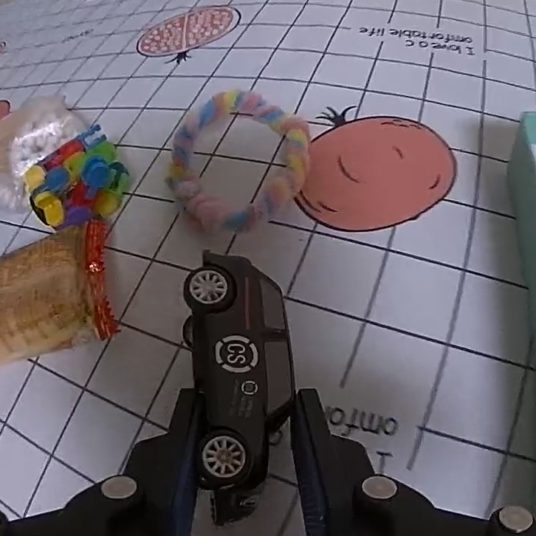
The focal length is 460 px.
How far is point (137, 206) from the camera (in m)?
0.202
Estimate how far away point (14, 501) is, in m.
0.147
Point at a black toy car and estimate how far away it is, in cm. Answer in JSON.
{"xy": [235, 330], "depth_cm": 11.7}
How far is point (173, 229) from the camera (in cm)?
18.9
